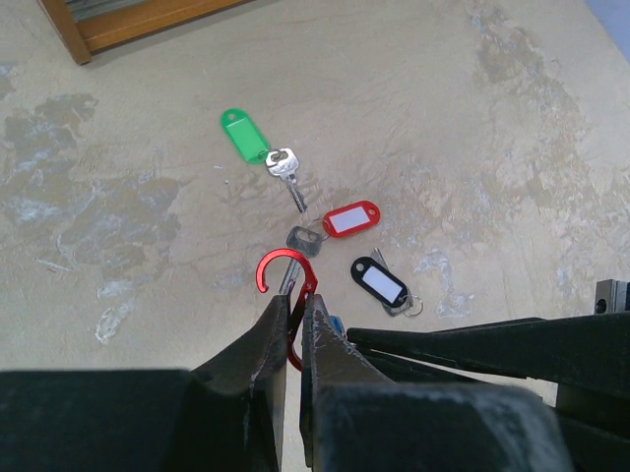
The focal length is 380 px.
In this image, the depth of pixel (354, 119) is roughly 32 centimetres.
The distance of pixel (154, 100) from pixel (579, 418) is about 30 centimetres.
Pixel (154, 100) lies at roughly 28 centimetres from the camera.
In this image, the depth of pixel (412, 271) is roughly 30 centimetres.
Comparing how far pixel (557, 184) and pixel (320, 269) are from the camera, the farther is pixel (557, 184).
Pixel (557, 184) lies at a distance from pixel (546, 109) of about 8 centimetres.
